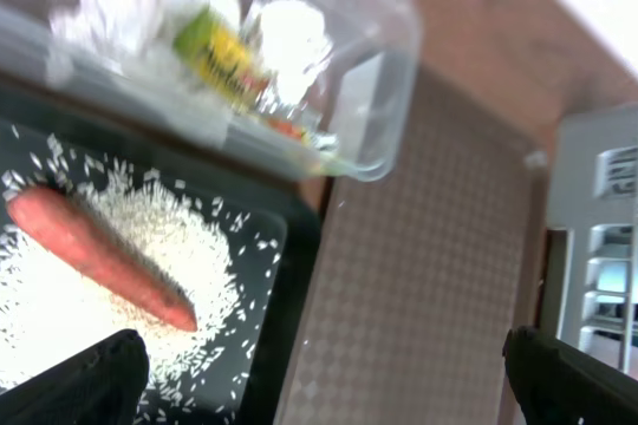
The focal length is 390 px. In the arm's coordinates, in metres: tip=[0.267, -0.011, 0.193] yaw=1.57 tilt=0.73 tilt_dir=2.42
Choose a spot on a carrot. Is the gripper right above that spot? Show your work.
Carrot: pixel (53, 222)
Spot straight below the gripper: (173, 277)
Error right in the picture ≈ -0.069 m
Error up in the picture ≈ 0.035 m
Picture right, in the arm's axes = (cos(yaw), sin(yaw)) = (cos(1.57), sin(1.57)) = (0.001, 1.000)
Picture up, in the arm's axes = (-sin(yaw), cos(yaw)) = (-1.000, 0.001)
Move = error right × picture right + error up × picture up = -0.069 × (0.001, 1.000) + 0.035 × (-1.000, 0.001) = (-0.035, -0.069) m
Target = tip + move = (0.267, -0.011) + (-0.035, -0.069) = (0.232, -0.080) m
Length of the move = √((-0.035)² + (-0.069)²) = 0.077 m
Lined up (within 0.02 m)? 0.077 ≥ 0.02, so no
